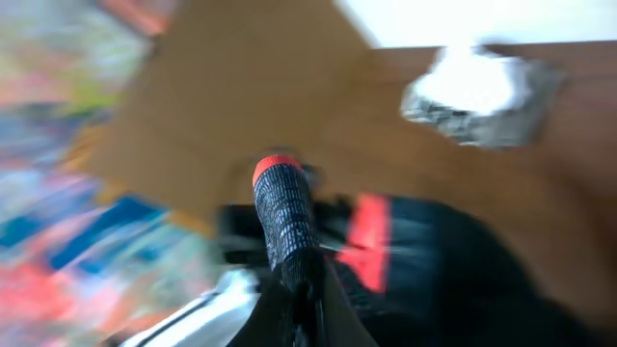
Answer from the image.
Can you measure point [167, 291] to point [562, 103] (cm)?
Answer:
My estimate is 114.8 cm.
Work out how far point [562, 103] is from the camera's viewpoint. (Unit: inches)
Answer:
The camera is 22.3 in from point [562, 103].
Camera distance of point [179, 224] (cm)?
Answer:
It's about 96.6 cm away.
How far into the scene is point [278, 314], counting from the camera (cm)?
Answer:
The camera is 6.8 cm from point [278, 314].
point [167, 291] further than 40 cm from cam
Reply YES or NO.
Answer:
YES
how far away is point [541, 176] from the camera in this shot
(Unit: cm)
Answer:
About 53.4 cm.
